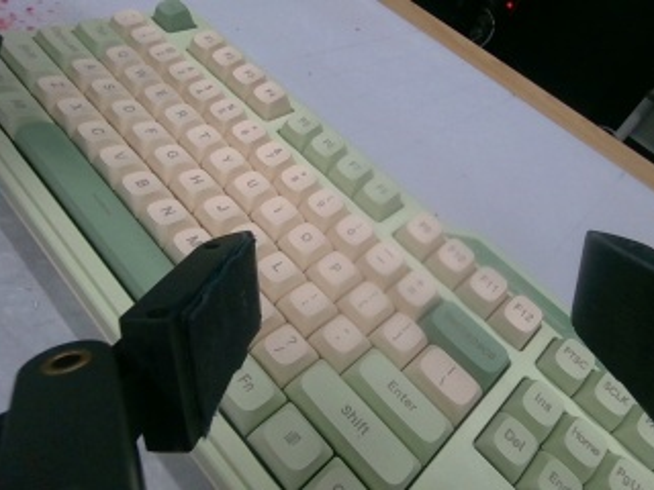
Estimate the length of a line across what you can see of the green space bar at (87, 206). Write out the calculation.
Real size ≈ 1.7 cm
Endpoints: (74, 217), (109, 189)
Size in pixels = sqrt((109 - 74)^2 + (217 - 189)^2) = 45 px
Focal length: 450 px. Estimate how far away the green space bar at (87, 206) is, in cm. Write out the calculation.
Distance = focal length * real size / size in pixels = 450 * 1.7 / 45 = 17.0 cm
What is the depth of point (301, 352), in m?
0.156
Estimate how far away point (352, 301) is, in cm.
17.6
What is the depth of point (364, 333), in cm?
17.2
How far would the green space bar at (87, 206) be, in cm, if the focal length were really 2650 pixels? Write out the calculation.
Distance = focal length * real size / size in pixels = 2650 * 1.7 / 45 = 100.1 cm
